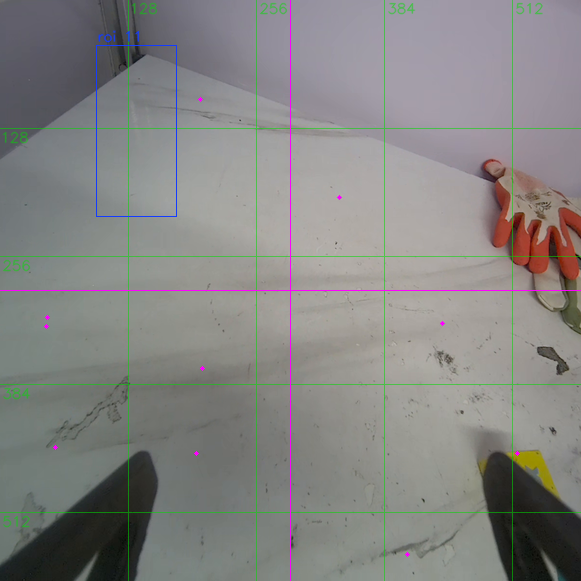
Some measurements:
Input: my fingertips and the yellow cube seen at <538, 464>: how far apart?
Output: 19.3cm
